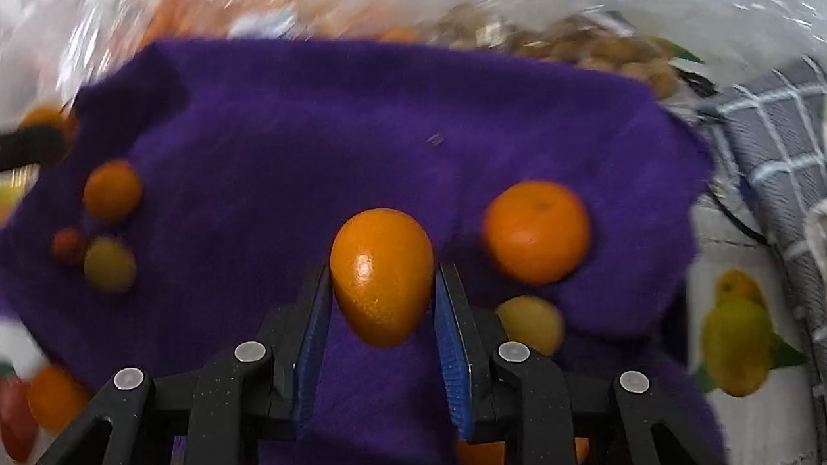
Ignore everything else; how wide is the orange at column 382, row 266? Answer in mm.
29 mm
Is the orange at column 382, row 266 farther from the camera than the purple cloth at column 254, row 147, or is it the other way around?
the purple cloth
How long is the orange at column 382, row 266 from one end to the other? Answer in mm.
40 mm
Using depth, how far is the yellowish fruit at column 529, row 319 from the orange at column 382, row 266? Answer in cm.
5.6 cm
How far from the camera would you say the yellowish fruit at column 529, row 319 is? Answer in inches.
4.8 in
